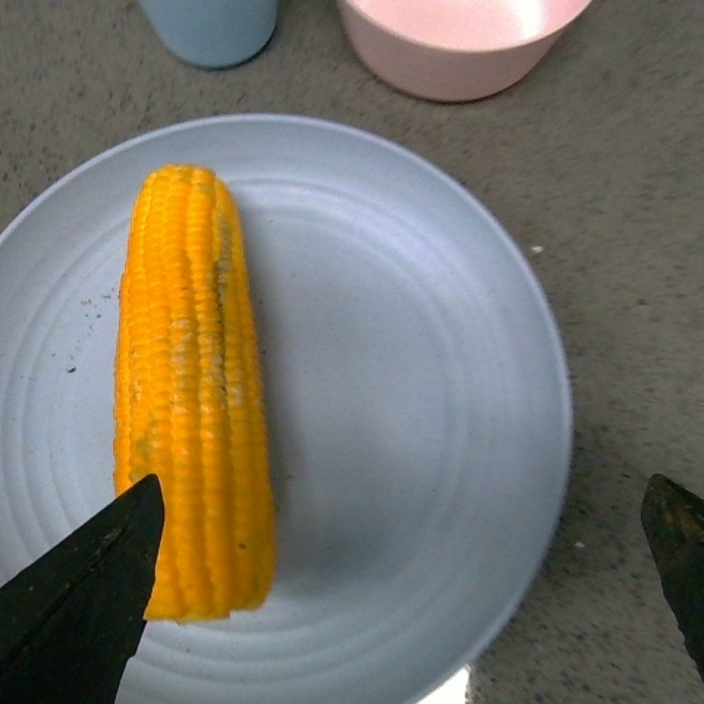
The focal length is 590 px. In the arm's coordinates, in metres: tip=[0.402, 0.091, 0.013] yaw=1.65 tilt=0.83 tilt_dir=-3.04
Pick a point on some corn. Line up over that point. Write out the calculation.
Corn: at (192, 387)
Where the gripper would land: (371, 516)
Gap right in the picture: about -0.055 m
Gap up in the picture: about 0.035 m
Picture right, in the arm's axes = (cos(yaw), sin(yaw)) = (cos(1.65), sin(1.65)) = (-0.079, 0.997)
Picture up, in the arm's axes = (-sin(yaw), cos(yaw)) = (-0.997, -0.079)
Move = gap right * picture right + gap up * picture up = -0.055 * (-0.079, 0.997) + 0.035 * (-0.997, -0.079) = (-0.031, -0.058) m
Target = tip + move = (0.402, 0.091) + (-0.031, -0.058) = (0.371, 0.033) m
Length of the move = sqrt((-0.031)^2 + (-0.058)^2) = 0.066 m
Lined up to begin with (within 0.02 m)? 0.066 >= 0.02, so no
